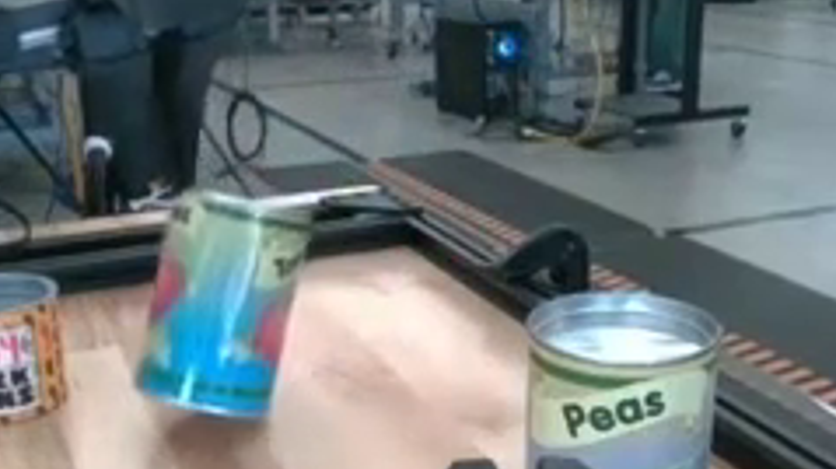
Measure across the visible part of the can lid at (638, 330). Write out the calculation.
True span ≈ 6.7 cm
Edge pixels: (529, 330), (718, 330)
Apparent span = 718 - 529 = 189 px
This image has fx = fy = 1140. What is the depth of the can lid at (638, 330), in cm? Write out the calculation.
Distance from the camera = focal length * true span / apparent span = 1140 * 6.7 / 189 = 40.4 cm
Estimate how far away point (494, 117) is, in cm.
501.4
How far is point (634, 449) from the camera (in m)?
0.39
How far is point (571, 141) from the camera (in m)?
4.73
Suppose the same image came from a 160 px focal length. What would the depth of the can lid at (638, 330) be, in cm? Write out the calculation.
Distance from the camera = focal length * true span / apparent span = 160 * 6.7 / 189 = 5.7 cm
